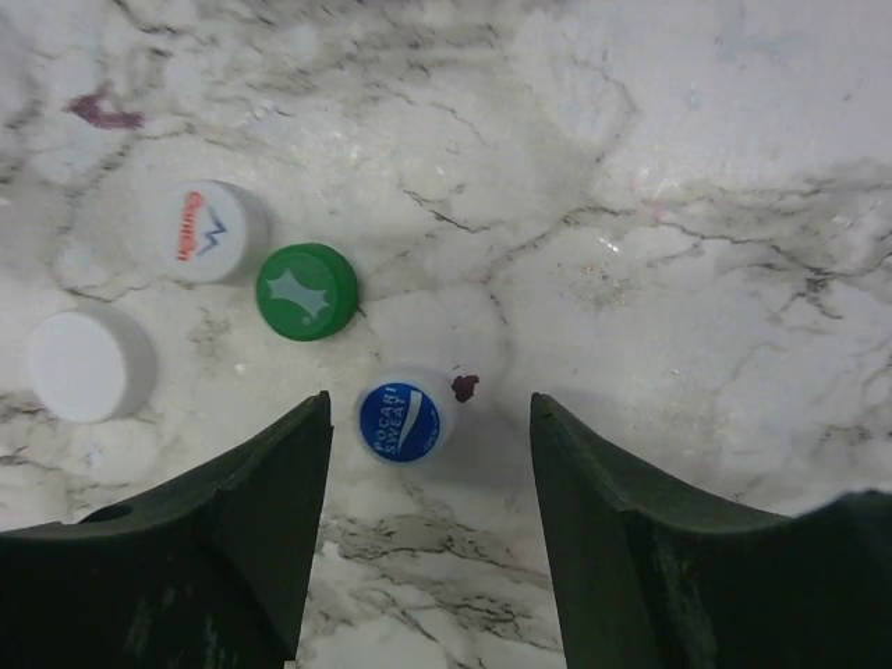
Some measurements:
- If a box is put right beside the plain white cap located at [88, 365] on its left-hand side in the picture, is it horizontally closer to the blue-printed cap located at [400, 423] than the plain white cap located at [88, 365] is? Return JSON.
- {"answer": "no"}
- If this image were projected onto a thin translucent screen, which side of the blue-printed cap located at [400, 423] would the plain white cap located at [88, 365] seem to be on, right or left, to someone standing behind the screen? Return JSON.
- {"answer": "right"}
- If the photo is trimmed a little at a time from the top, which of the logo-marked white cap located at [211, 230] or the plain white cap located at [88, 365] gets cut off first? Return JSON.
- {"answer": "the logo-marked white cap"}
- Suppose the image is cut down the middle and the two halves trade places. Would the logo-marked white cap located at [211, 230] then sit in the right-hand half? Return JSON.
- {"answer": "yes"}
- Would the logo-marked white cap located at [211, 230] be on the left or right hand side of a person looking over the camera's shoulder? Return JSON.
- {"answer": "left"}
